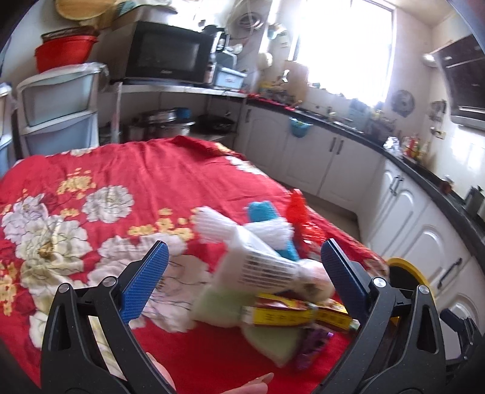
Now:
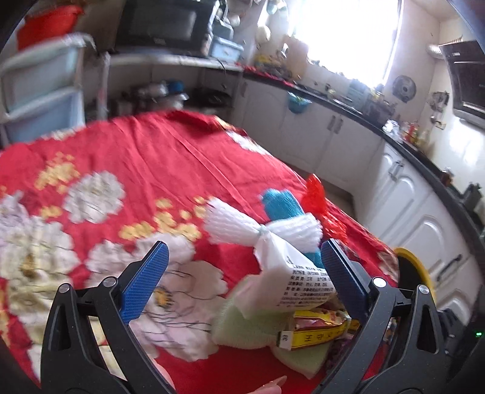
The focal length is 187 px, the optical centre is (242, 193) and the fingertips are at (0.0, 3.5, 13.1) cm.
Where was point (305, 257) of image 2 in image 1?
[270, 248]
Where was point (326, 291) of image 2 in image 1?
[286, 276]
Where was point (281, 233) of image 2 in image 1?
[253, 231]
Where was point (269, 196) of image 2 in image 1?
[252, 206]
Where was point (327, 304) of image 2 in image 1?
[296, 294]
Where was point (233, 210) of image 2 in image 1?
[221, 216]
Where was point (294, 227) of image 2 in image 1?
[265, 226]
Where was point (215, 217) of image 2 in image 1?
[203, 220]
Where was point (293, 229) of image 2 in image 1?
[264, 228]
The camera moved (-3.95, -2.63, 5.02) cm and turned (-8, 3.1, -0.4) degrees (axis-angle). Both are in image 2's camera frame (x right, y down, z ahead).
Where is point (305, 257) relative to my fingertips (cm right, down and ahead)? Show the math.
Same point in image 1: (270, 248)
Lens distortion: too large to triangulate
Estimated depth ~ 15.2 cm
Right of the camera ~ 5.6 cm
Down from the camera ~ 5.7 cm
From the fingertips = (right, down, depth) - fingertips = (5.6, 5.7, 15.2) - (0.0, 3.5, 13.1) = (5.6, 2.2, 2.1) cm
If I closed now, would that point be between the fingertips? no
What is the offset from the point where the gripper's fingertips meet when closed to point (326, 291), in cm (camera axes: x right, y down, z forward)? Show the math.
Same point in image 1: (286, 276)
Lens distortion: too large to triangulate
Estimated depth ~ 13.6 cm
Right of the camera ~ 7.4 cm
Down from the camera ~ 8.7 cm
From the fingertips = (right, down, depth) - fingertips = (7.4, 8.7, 13.6) - (0.0, 3.5, 13.1) = (7.4, 5.2, 0.5) cm
If I closed now, would that point be between the fingertips? no
